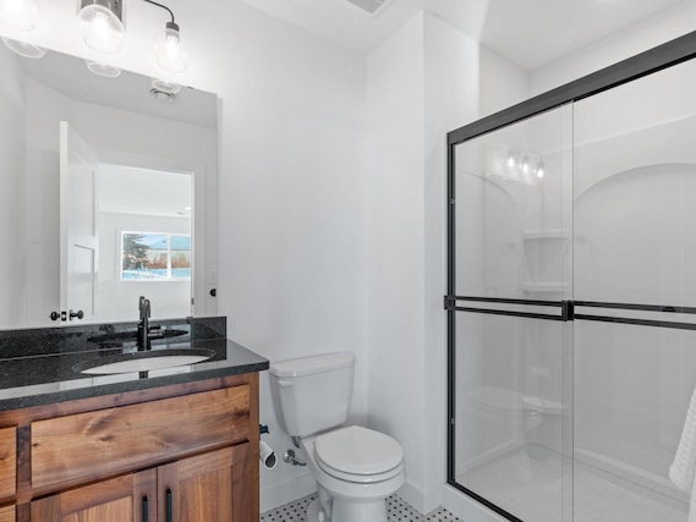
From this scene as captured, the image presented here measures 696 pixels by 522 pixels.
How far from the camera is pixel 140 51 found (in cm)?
162

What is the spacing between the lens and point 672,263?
1.33 meters

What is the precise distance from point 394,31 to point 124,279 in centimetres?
184

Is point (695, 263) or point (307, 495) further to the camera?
point (307, 495)

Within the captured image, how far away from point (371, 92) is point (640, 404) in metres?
2.01

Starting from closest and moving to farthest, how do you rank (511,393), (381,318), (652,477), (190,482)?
(190,482)
(652,477)
(511,393)
(381,318)

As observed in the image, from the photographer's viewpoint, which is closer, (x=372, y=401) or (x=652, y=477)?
(x=652, y=477)

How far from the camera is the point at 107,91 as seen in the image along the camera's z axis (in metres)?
1.58

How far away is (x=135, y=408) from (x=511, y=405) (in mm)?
1596

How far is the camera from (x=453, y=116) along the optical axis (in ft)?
6.91

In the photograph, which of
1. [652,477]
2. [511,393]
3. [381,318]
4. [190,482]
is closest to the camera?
[190,482]

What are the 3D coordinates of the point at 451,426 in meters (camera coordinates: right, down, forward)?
(0.54, 0.85, 2.01)

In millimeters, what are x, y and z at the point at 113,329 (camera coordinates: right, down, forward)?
(-932, 273, 1564)

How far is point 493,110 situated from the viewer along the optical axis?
238cm

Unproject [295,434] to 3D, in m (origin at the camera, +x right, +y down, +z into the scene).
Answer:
(-0.24, 0.81, 1.83)

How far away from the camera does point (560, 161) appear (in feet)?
5.34

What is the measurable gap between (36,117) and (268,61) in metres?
1.02

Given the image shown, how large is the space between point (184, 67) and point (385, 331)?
5.28 ft

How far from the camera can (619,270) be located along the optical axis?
147 cm

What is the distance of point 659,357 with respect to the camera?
1.41 m

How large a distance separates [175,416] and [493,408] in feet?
4.78

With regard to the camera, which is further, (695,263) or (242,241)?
(242,241)

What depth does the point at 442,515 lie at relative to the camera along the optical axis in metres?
1.90
